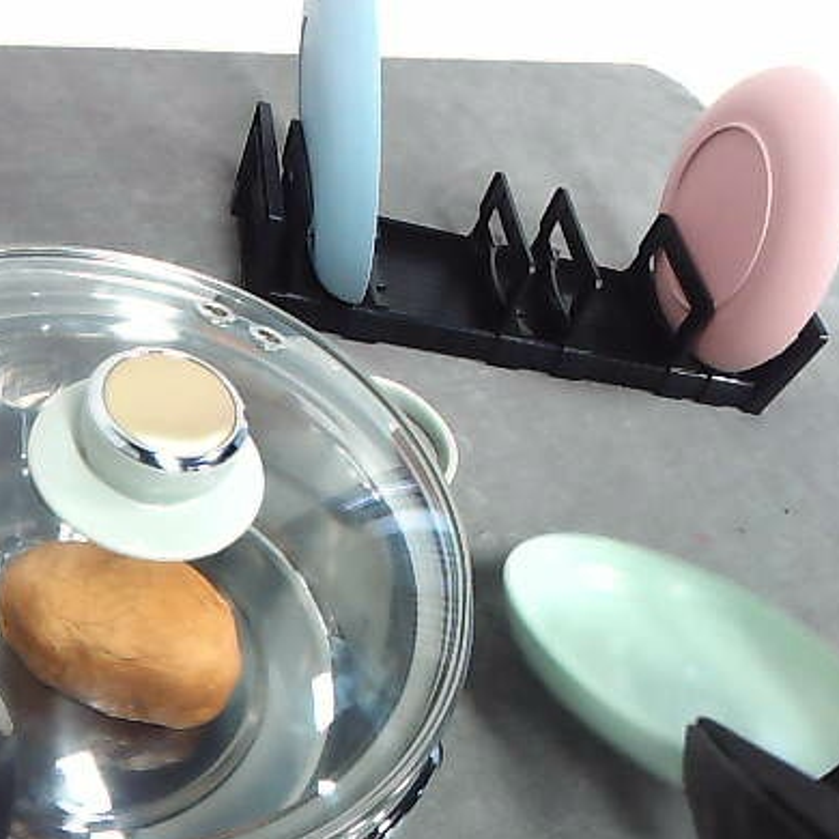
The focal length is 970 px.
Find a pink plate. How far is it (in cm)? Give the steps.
Position in the image: (756, 207)
Endpoints: (712, 369), (793, 68)
Apparent span = sqrt((793 - 712)^2 + (369 - 68)^2) = 312 px
Physical span ≈ 19.7 cm
Depth = focal length * physical span / apparent span = 970 * 19.7 / 312 = 61.2 cm
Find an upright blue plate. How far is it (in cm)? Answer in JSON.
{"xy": [343, 130], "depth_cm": 50.8}
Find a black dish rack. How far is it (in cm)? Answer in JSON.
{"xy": [510, 302], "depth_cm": 66.9}
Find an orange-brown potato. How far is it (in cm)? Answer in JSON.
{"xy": [117, 629], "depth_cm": 34.2}
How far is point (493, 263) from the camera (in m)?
0.69
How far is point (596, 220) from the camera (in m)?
0.85
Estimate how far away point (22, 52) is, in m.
0.72
